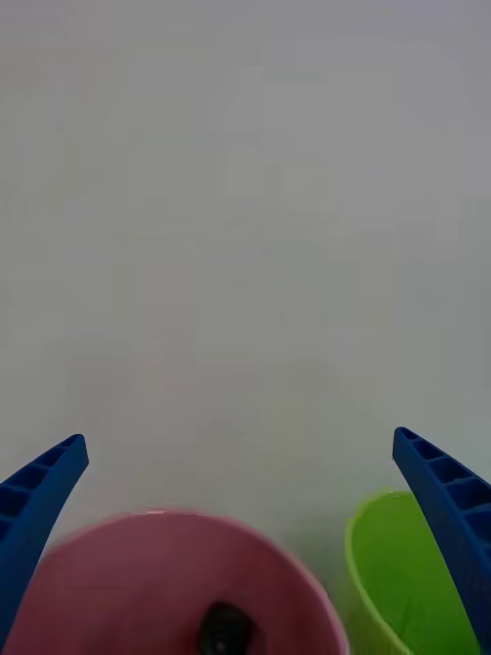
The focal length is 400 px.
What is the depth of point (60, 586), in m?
0.219
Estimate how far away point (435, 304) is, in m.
0.331
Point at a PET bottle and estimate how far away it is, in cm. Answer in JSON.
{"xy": [228, 628], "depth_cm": 24.3}
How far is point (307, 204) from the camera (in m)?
0.291
